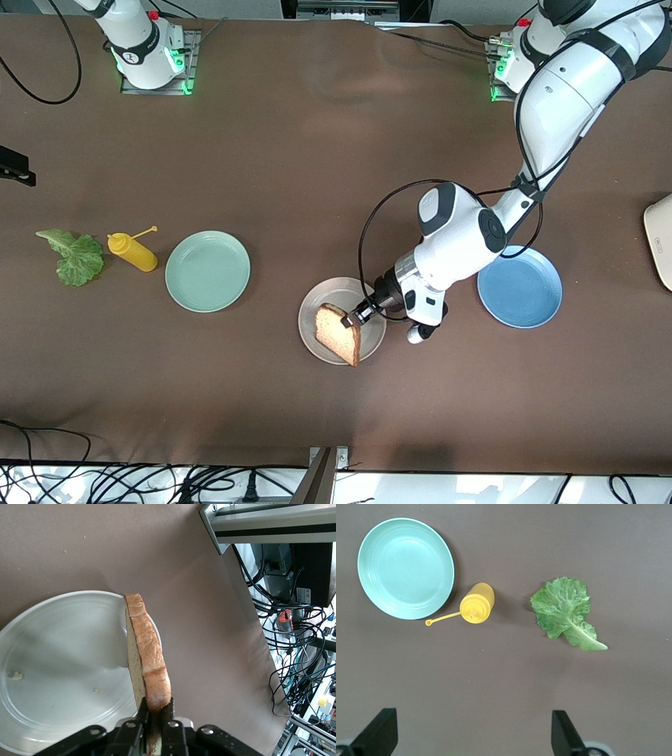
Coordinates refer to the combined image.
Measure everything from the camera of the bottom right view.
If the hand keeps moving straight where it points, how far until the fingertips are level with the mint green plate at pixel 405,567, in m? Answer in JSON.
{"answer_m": 0.394}
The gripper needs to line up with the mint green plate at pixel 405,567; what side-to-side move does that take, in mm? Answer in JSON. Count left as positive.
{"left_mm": 167}
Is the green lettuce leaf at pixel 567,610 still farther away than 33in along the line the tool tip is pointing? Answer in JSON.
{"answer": false}
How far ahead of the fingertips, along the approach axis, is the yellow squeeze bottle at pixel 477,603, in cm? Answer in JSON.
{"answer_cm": 24.6}
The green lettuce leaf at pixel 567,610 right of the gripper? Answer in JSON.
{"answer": true}
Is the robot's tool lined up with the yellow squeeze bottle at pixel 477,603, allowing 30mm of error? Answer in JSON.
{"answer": false}
